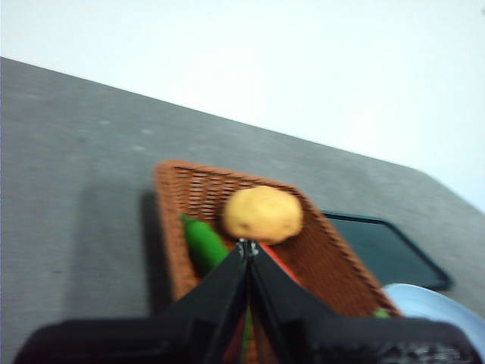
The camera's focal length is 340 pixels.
To be level with the yellow-brown potato seen at [263, 214], the gripper must still advance 21.4 cm.
Laterally, the yellow-brown potato seen at [263, 214] lies away from the gripper tips by 1.5 cm right.
